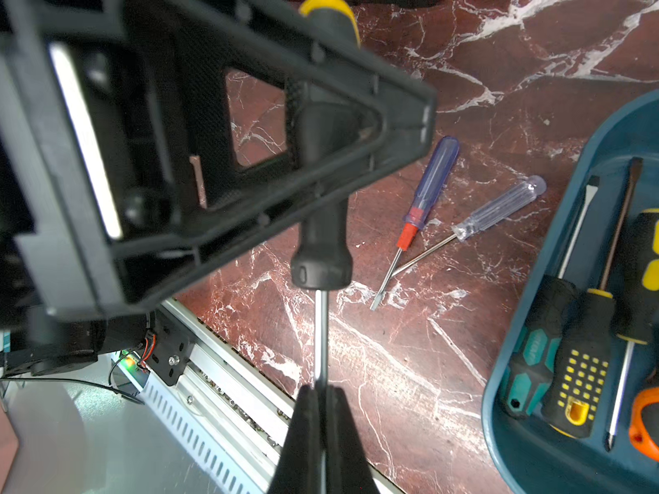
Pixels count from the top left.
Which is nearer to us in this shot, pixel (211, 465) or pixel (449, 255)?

pixel (449, 255)

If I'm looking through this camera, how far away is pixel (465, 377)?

24.0 centimetres

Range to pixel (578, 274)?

21.4 centimetres

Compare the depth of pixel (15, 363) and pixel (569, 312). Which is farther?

pixel (15, 363)

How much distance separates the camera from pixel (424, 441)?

24.8 centimetres

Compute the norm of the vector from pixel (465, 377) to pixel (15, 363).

40.6 centimetres

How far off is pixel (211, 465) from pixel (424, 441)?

25.2 centimetres

